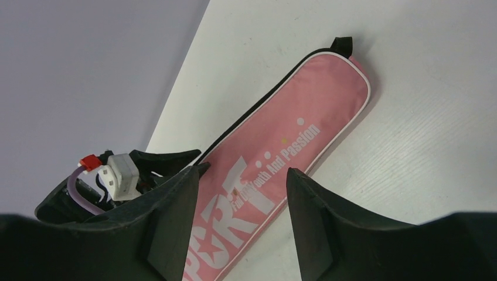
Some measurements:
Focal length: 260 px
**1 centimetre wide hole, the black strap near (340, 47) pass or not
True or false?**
false

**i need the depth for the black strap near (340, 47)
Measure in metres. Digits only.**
0.33

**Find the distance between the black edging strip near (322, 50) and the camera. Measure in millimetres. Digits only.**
356

